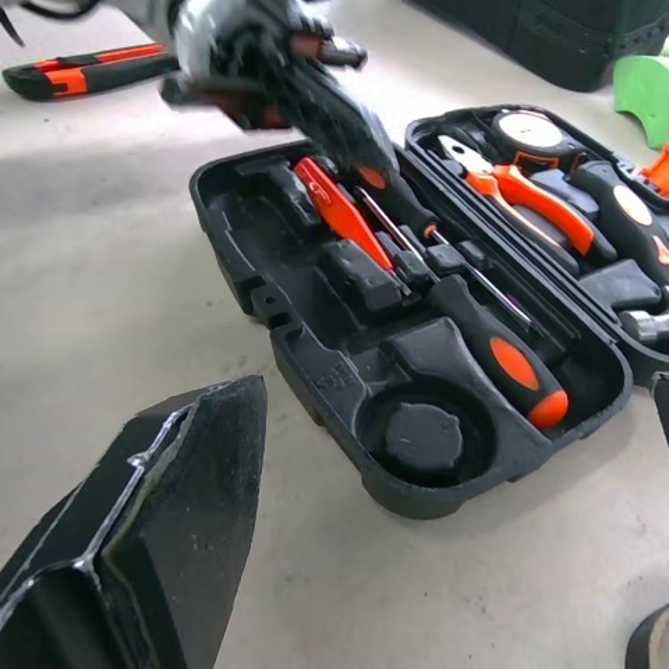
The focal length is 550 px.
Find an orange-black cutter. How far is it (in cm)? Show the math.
Location: (89, 70)
Opposite edges: (88, 55), (94, 94)
Span in pixels = √((94 − 88)² + (94 − 55)²) = 39 px
Actual span ≈ 2.9 cm
Distance = focal length × actual span / span in pixels = 550 × 2.9 / 39 = 40.9 cm
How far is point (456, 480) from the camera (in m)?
0.216
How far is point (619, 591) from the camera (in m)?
0.209
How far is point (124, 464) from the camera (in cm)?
6.5
